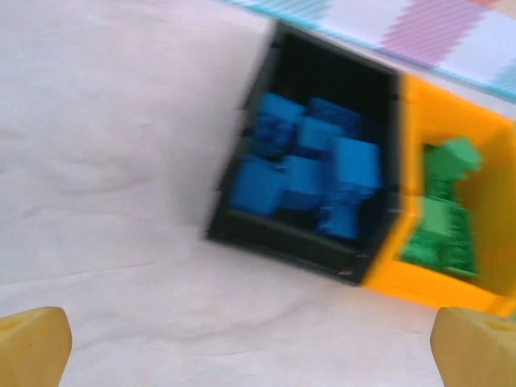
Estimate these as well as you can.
(1) Would the part of the orange-yellow container at column 498, row 197 be in the half of this photo touching the neighbouring image if the neighbour went on the left?
Solution: no
(2) For someone facing the lens head-on, which arm, right or left, would have to reach across their body to touch the orange-yellow container at column 498, row 197?
Solution: right
